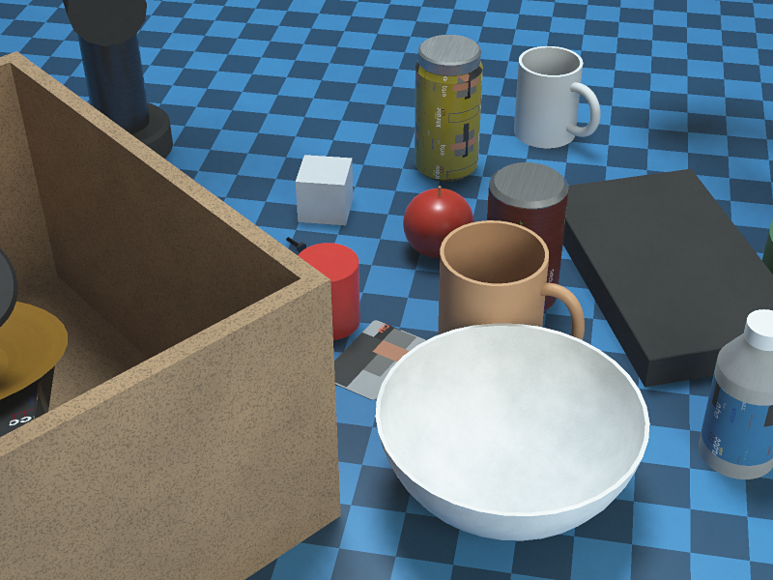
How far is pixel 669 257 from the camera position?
1088 millimetres

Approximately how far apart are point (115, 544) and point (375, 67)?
2.658 ft

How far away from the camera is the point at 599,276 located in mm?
1068

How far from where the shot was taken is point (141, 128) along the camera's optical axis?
1.250 m

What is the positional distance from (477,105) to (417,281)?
200 mm

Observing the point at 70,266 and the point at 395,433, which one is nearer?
the point at 395,433

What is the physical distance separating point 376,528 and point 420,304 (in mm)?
256

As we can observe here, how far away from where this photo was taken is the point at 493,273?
1.022m

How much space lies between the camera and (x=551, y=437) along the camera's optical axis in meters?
0.946

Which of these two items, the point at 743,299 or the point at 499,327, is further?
the point at 743,299

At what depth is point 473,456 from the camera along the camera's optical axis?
938 mm

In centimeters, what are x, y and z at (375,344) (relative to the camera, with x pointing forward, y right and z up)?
(104.4, -0.9, -4.6)

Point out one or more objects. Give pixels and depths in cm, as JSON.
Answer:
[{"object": "card", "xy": [372, 358], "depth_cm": 103.1}, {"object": "box", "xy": [665, 271], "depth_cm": 107.2}]

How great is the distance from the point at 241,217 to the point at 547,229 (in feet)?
0.999

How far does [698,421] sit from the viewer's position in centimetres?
97.1

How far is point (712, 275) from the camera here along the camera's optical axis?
1.068 meters

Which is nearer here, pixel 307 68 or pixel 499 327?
pixel 499 327

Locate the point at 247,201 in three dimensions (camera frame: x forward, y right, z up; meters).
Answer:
(1.213, -0.137, 0.087)
